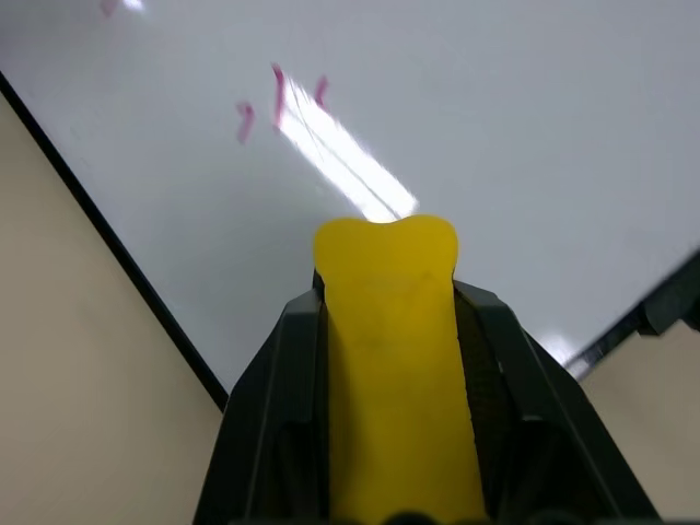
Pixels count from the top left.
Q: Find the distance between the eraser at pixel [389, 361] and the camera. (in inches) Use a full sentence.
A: From the lens, the eraser at pixel [389, 361] is about 3.3 in away.
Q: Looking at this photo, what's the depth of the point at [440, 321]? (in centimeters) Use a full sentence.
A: The estimated depth of the point at [440, 321] from the camera is 8.7 cm.
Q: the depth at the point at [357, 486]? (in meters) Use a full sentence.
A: From where the picture was taken, the point at [357, 486] is about 0.075 m away.
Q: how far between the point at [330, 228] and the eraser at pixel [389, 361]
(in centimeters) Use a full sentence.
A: A string stretched from the point at [330, 228] to the eraser at pixel [389, 361] would measure 3.2 cm.
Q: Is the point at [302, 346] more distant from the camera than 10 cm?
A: Nope.
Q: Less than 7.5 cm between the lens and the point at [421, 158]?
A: Nope.
